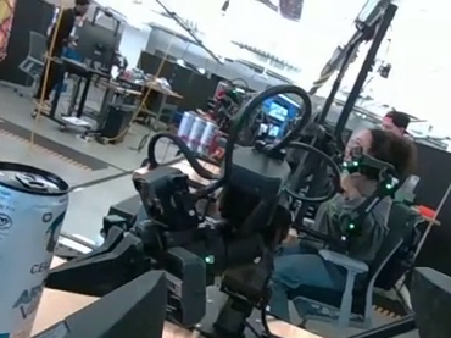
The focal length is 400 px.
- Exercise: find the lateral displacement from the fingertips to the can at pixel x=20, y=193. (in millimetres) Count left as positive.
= +160
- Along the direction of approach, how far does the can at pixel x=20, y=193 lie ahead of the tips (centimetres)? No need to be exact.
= 15
